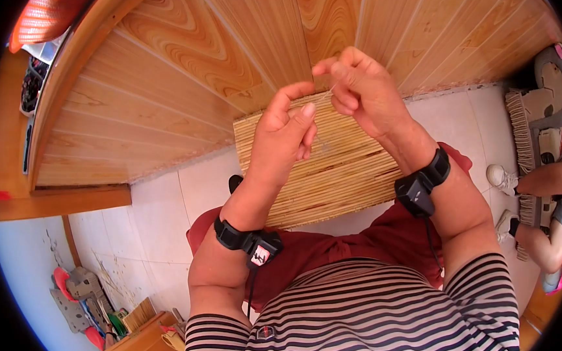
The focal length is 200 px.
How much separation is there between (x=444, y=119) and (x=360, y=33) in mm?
679

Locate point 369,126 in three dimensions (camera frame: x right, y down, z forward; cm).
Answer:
(10.9, -5.9, 22.3)

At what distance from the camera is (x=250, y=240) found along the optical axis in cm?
26.8

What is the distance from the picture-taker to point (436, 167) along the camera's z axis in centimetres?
19.1

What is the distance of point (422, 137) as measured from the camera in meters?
0.191

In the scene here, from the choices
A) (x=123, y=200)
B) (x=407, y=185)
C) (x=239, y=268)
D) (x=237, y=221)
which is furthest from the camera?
(x=123, y=200)

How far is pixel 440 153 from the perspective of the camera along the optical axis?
191 millimetres

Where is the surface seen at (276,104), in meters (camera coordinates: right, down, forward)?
(-0.005, -0.081, 0.220)

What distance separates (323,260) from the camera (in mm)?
401

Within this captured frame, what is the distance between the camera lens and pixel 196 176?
0.894m

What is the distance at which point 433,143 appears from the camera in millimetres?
193

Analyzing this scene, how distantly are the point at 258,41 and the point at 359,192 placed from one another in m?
0.398

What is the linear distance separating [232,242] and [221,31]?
283 mm

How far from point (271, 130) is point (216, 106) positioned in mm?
319

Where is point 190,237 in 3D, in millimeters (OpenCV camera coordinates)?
(-192, 133, 377)

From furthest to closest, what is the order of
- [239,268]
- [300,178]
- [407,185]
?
1. [300,178]
2. [239,268]
3. [407,185]

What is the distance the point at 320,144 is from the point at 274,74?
21.6 centimetres

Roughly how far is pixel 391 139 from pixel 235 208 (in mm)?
211

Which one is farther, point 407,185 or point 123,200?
point 123,200

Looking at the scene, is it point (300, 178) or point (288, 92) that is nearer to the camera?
point (288, 92)

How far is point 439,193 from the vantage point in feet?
0.659

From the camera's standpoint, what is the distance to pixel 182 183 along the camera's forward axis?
0.911m
